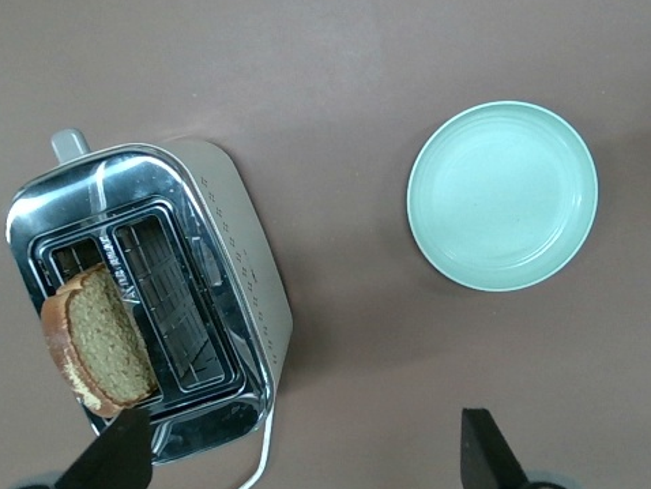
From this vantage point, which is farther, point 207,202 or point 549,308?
point 549,308

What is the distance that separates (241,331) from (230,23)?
317 mm

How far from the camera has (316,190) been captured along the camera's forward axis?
1.852 feet

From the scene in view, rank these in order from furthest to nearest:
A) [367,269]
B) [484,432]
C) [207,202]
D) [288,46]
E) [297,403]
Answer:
[297,403], [367,269], [288,46], [207,202], [484,432]

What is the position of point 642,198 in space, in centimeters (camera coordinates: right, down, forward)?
(34.3, -5.0, 55.8)

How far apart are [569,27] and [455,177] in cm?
19.1

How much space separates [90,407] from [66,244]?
12.0cm

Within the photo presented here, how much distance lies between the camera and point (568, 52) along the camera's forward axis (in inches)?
20.71

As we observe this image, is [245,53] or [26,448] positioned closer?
[245,53]

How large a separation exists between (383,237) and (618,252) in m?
0.26

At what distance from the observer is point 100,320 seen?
1.312 ft

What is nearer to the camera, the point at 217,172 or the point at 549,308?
the point at 217,172

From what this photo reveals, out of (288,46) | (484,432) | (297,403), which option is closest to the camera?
(484,432)

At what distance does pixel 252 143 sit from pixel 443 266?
9.42 inches

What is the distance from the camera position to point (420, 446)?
0.63 m

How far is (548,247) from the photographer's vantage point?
1.841ft

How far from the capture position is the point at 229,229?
430 millimetres

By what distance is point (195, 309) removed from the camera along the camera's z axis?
0.43 meters

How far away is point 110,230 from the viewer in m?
0.39

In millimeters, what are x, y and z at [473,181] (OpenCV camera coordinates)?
(156, -66, 552)

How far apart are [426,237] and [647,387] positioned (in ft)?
1.05

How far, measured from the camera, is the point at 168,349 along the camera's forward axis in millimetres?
421

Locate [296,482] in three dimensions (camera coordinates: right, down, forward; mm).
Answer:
(-35, 284, 643)
